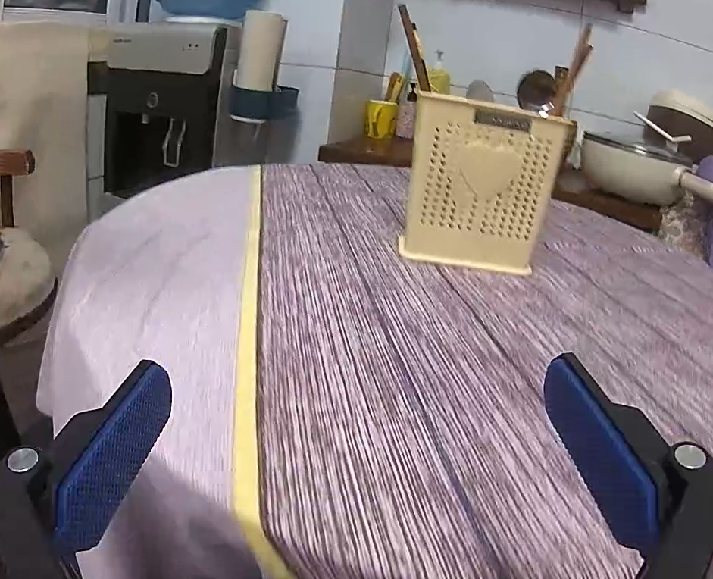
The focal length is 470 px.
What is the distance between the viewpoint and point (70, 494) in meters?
0.06

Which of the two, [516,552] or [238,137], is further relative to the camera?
[238,137]

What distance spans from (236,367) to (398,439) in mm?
99

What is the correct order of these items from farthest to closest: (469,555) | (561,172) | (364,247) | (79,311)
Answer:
(561,172), (364,247), (79,311), (469,555)

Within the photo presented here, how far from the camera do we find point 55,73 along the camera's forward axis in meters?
0.77

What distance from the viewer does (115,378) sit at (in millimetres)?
222

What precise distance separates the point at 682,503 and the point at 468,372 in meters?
0.22

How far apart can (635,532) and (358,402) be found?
18.4 centimetres

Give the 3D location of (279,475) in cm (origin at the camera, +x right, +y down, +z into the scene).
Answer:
(-3.3, 8.1, 18.7)

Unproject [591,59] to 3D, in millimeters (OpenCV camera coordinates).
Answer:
(707, -662, 1130)

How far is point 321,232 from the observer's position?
0.47 m

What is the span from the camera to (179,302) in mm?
305

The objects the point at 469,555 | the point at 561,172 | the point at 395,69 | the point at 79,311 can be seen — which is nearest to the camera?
the point at 469,555

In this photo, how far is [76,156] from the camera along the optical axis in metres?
0.91

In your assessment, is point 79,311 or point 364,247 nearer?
point 79,311

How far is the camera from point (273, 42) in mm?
829

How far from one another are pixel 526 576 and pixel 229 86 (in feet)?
3.14

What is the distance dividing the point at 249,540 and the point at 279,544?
0.01m

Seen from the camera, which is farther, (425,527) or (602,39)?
(602,39)

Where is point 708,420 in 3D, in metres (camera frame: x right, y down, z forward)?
(0.229, 0.096, 0.232)

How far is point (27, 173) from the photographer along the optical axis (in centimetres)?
59.4

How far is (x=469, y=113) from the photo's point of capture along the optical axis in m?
0.37

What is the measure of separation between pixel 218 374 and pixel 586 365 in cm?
23.9
